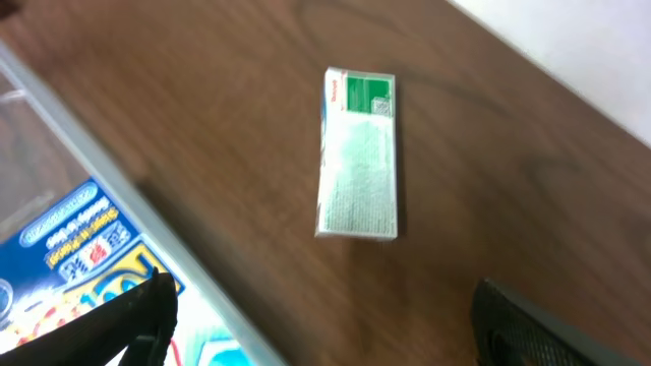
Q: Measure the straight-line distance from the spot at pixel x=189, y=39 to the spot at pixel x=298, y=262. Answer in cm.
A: 20.1 cm
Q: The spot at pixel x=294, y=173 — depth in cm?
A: 24.5 cm
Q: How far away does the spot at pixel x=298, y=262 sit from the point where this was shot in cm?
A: 22.6 cm
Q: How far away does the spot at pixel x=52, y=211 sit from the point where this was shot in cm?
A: 18.6 cm
